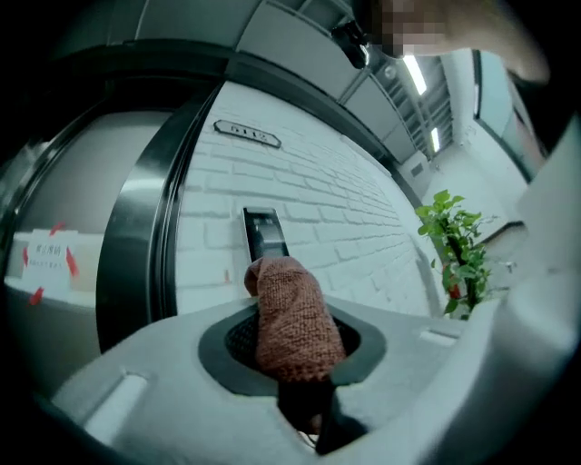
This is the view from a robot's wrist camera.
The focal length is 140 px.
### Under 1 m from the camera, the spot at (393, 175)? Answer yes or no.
No.

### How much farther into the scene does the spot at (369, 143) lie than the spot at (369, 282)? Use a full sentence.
The difference in camera distance, the spot at (369, 143) minus the spot at (369, 282), is 1.82 m.

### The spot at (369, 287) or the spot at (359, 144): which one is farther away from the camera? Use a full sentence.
From the camera's viewpoint, the farther of the spot at (369, 287) and the spot at (359, 144) is the spot at (359, 144).

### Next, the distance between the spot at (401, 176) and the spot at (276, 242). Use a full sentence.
In the real scene, the spot at (401, 176) and the spot at (276, 242) are separated by 3.56 m, point to point.

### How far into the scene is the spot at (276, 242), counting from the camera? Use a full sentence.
The image puts the spot at (276, 242) at a depth of 0.24 m.

